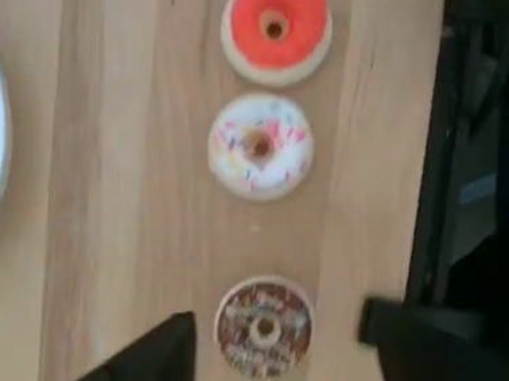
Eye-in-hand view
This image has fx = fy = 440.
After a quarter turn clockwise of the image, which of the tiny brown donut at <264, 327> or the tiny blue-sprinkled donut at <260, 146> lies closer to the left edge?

the tiny brown donut

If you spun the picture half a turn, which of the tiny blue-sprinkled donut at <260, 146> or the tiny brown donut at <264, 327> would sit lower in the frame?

the tiny blue-sprinkled donut

